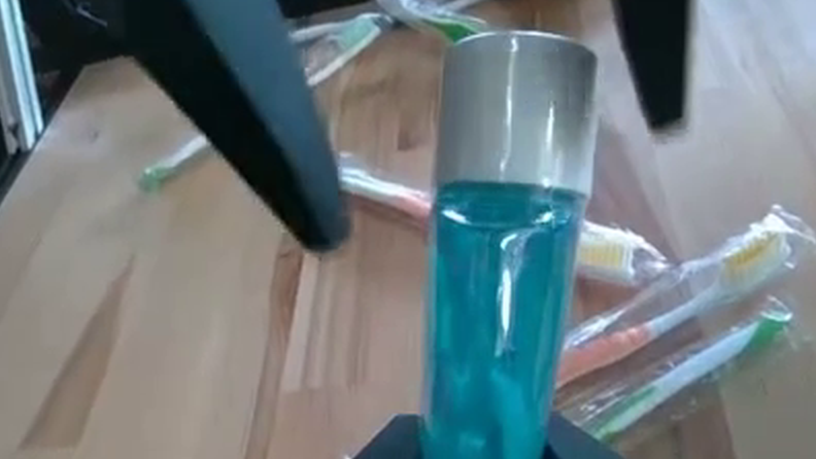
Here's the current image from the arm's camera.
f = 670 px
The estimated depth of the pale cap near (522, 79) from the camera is 9 cm.
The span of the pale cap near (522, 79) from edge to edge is 2 cm.
